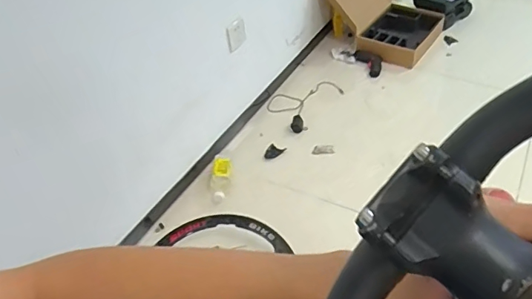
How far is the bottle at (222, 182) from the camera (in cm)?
147.0
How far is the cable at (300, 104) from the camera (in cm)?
182.2
